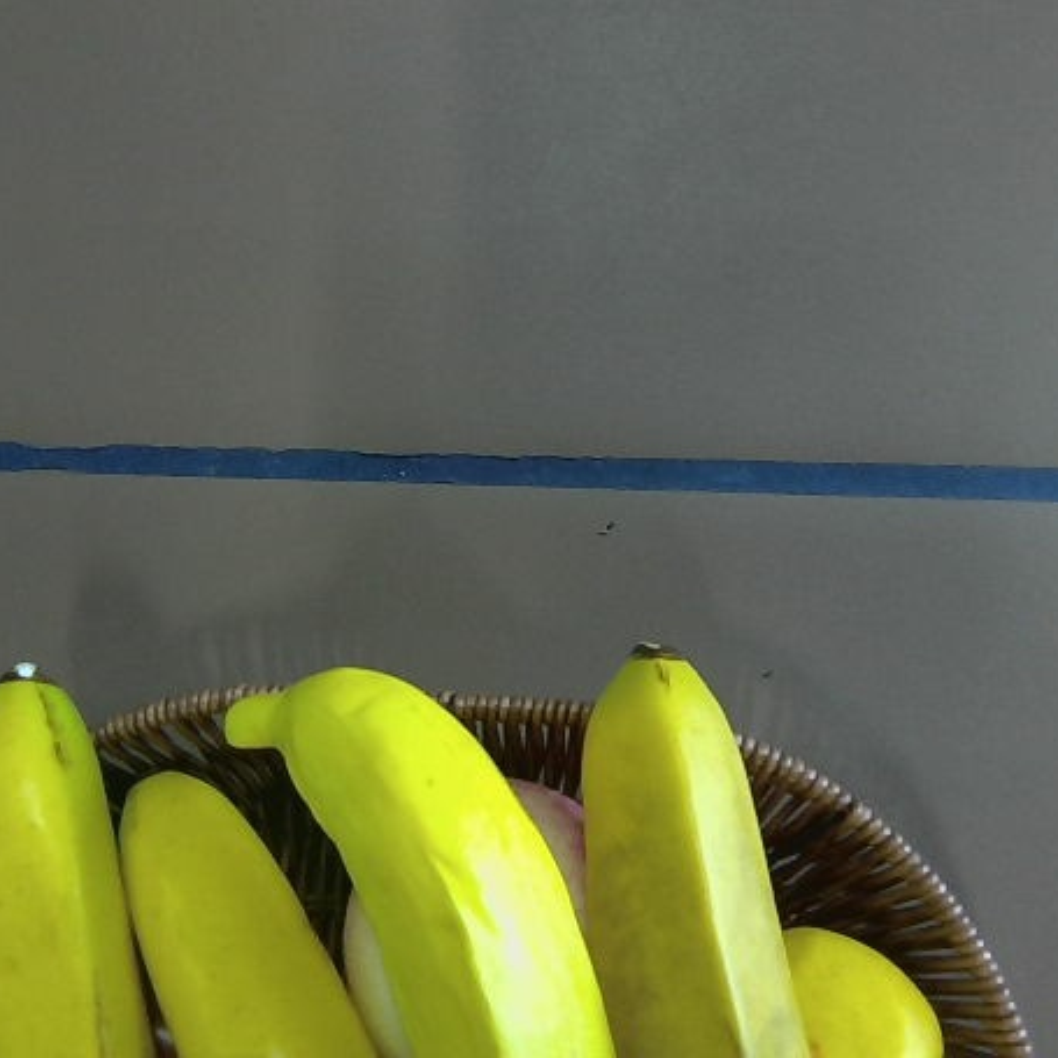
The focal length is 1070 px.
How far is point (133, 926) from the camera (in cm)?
27.3
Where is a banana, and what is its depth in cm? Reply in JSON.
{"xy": [456, 877], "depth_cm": 22.0}
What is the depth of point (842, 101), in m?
0.34
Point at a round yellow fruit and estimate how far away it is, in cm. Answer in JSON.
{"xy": [863, 1010], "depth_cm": 24.7}
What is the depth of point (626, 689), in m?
0.26
